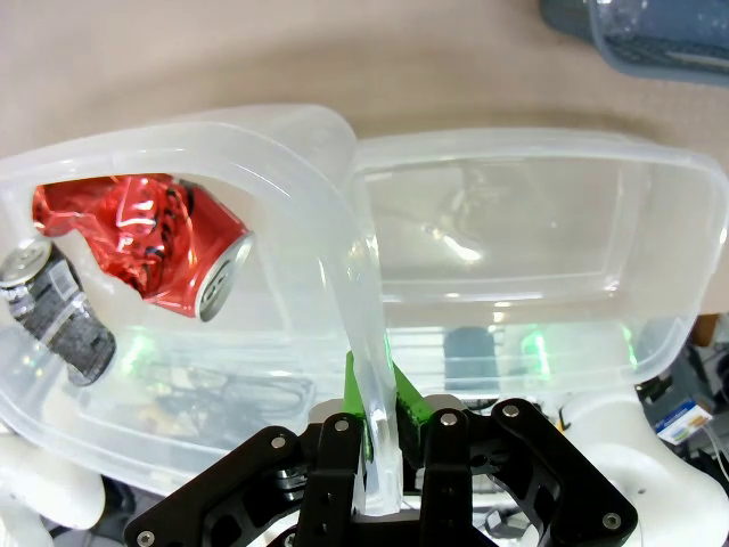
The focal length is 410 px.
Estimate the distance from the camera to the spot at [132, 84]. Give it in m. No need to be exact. about 0.29 m
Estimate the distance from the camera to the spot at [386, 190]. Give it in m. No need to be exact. about 0.34 m
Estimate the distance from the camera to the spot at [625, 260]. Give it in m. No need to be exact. about 0.35 m
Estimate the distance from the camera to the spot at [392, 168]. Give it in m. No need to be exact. about 0.32 m
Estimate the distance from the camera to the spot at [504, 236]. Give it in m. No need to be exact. about 0.35 m
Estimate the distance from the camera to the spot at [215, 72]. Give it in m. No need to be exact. about 0.29 m
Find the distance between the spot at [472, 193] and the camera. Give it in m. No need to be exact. about 0.33 m
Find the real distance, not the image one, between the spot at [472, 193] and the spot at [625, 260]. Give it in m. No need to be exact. about 0.17 m
